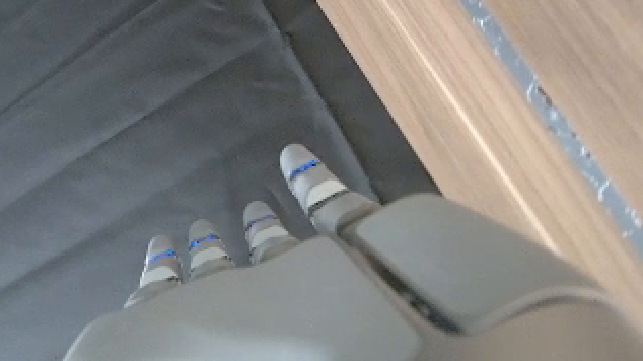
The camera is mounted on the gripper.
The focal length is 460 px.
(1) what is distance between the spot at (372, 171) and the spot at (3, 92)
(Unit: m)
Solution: 0.457 metres.
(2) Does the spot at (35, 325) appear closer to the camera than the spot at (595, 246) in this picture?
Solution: No.
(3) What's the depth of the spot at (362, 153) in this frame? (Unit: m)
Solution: 0.526 metres.
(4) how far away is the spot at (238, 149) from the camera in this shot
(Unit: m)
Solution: 0.515 metres.
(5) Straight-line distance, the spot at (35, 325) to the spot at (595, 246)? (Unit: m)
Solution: 0.545 metres.
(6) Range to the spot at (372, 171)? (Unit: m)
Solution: 0.528 metres.
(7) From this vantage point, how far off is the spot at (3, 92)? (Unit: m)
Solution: 0.488 metres.
